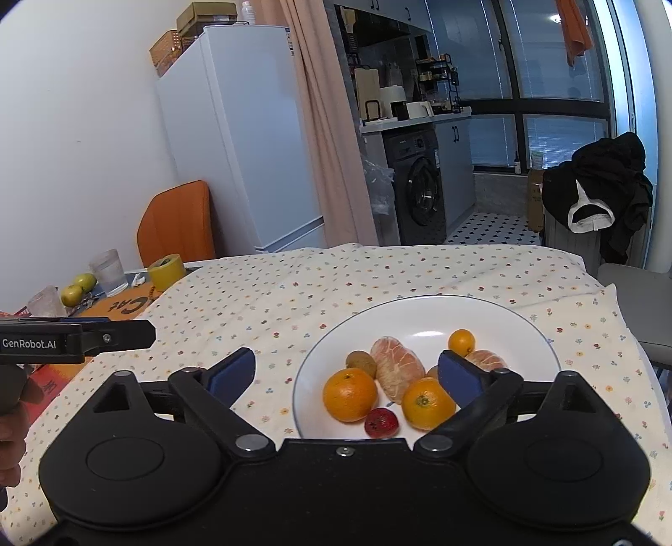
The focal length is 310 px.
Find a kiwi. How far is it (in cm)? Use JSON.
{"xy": [361, 363], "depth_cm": 25.6}
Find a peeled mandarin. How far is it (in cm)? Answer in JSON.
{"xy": [397, 374], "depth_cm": 24.7}
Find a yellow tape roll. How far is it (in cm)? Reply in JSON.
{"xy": [166, 271], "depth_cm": 55.9}
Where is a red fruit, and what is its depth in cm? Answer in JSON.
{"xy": [381, 422], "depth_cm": 20.4}
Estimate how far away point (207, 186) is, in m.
1.105
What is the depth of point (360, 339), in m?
0.291
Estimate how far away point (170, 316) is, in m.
0.455
